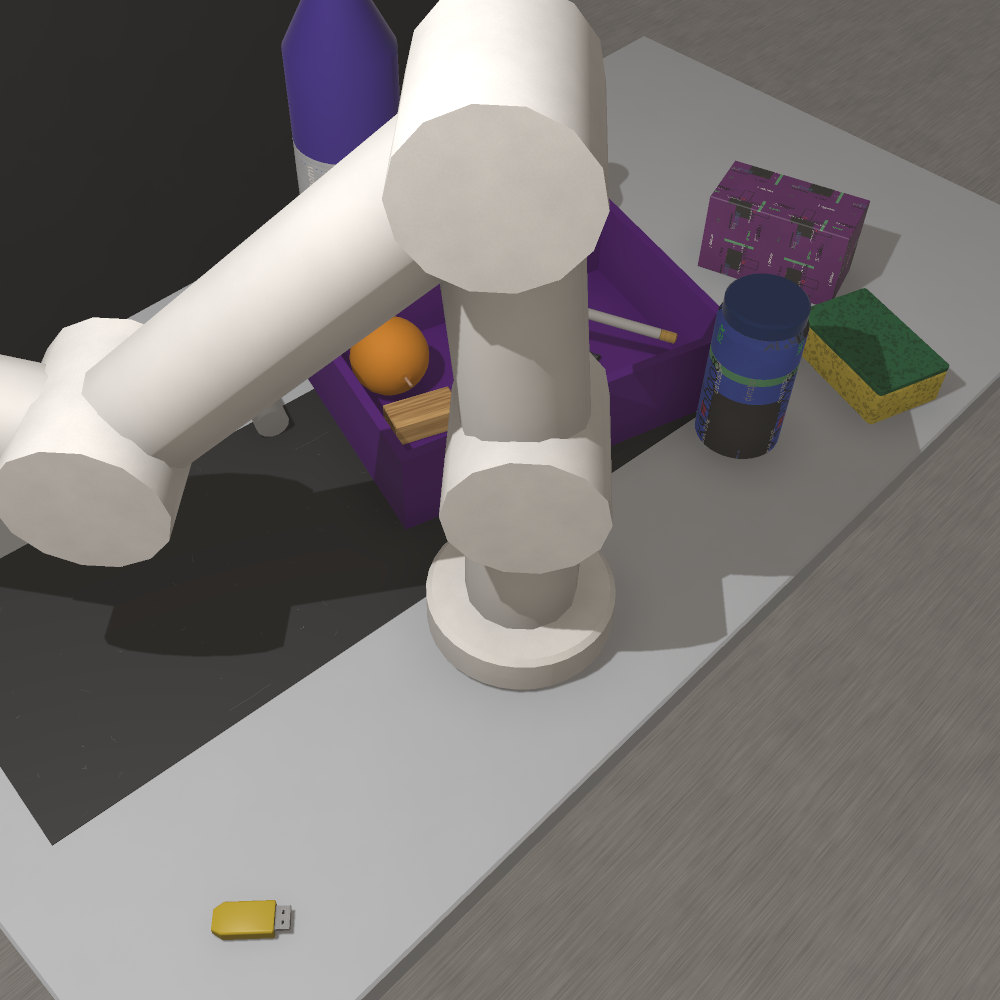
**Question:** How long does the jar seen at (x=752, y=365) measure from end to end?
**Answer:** It's 14.6 cm long.

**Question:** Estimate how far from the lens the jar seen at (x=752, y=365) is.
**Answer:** The jar seen at (x=752, y=365) sits about 87.6 cm away.

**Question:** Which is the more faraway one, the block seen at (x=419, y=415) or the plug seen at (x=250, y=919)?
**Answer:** That's the block.

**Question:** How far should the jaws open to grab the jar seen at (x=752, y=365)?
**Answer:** My estimate is 6.6 cm.

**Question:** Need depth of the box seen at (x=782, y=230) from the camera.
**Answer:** Maybe 104.8 cm.

